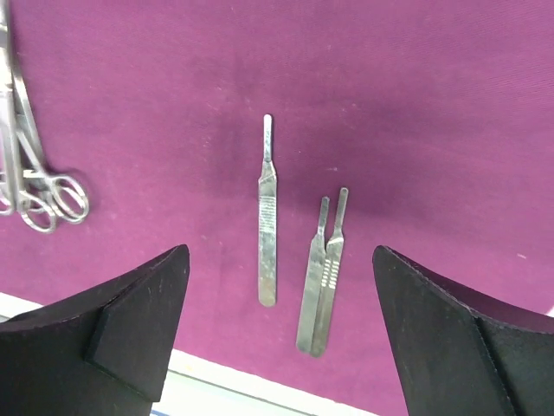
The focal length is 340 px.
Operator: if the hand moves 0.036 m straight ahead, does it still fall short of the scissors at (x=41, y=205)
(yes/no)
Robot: Yes
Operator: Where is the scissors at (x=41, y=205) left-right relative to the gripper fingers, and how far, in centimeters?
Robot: left: 15.5
